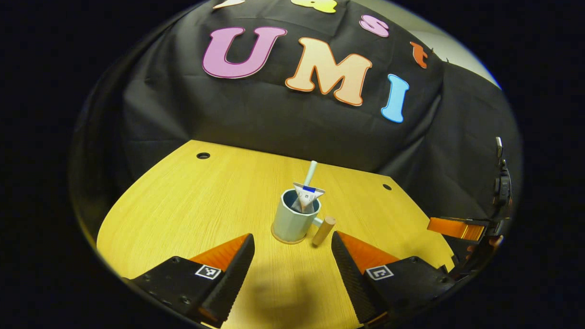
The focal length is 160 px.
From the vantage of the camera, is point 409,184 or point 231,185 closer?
point 231,185

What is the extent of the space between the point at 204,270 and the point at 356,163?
0.80 meters

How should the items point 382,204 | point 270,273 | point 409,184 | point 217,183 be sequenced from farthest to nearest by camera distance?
1. point 409,184
2. point 382,204
3. point 217,183
4. point 270,273

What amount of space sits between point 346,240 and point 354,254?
26mm

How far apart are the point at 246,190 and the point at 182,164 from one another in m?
0.27

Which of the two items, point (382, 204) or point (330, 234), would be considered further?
point (382, 204)

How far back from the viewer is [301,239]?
294mm

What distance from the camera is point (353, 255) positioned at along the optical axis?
3.66 inches

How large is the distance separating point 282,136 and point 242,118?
193mm

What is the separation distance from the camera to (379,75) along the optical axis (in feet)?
1.65

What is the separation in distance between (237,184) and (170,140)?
45.6 cm

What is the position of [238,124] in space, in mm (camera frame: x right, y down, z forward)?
(-227, -192, 593)

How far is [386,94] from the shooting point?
1.815 ft

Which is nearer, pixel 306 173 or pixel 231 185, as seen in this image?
pixel 231 185

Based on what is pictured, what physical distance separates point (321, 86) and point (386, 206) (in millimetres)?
600

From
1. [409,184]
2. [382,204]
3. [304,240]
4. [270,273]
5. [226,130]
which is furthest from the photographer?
[409,184]

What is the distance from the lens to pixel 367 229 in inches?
14.24

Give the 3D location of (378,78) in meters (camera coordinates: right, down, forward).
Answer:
(0.385, -0.452, 0.510)

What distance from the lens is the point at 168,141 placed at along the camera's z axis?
0.53m

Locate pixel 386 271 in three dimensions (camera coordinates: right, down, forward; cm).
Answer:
(5.6, 7.2, 5.6)

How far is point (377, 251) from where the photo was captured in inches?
3.60

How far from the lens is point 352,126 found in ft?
2.10

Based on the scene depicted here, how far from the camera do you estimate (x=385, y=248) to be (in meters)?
0.30
